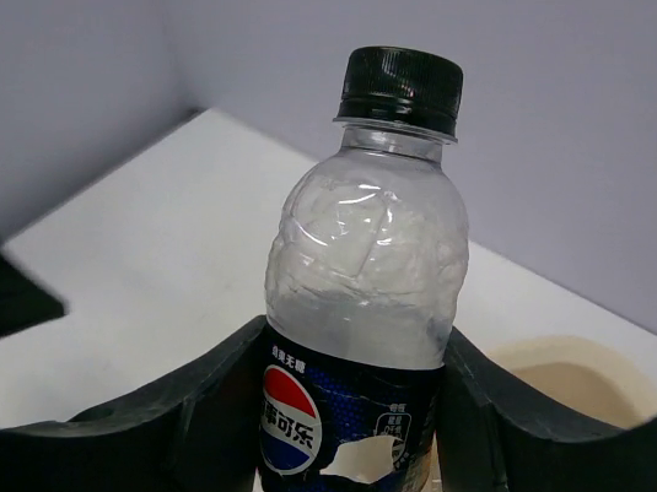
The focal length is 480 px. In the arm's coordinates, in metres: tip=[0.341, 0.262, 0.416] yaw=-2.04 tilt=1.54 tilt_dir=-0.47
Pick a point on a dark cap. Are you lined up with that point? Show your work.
Dark cap: at (396, 85)
Going straight down, the gripper lands at: (350, 328)
Error right in the picture ≈ 0.010 m
Error up in the picture ≈ 0.022 m
Picture right, in the arm's axes = (cos(yaw), sin(yaw)) = (cos(-2.04), sin(-2.04)) = (-0.452, -0.892)
Picture up, in the arm's axes = (-sin(yaw), cos(yaw)) = (0.892, -0.452)
Move = error right · picture right + error up · picture up = 0.010 · (-0.452, -0.892) + 0.022 · (0.892, -0.452) = (0.015, -0.019) m
Goal = tip + move = (0.341, 0.262) + (0.015, -0.019) = (0.356, 0.243) m
Length of the move = √(0.015² + (-0.019)²) = 0.024 m
Lined up (within 0.02 m)? 0.024 ≥ 0.02, so no
